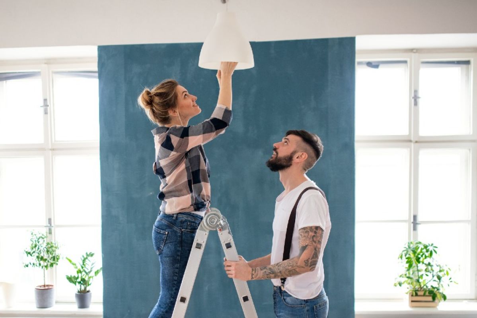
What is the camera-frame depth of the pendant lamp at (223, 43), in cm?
167.2
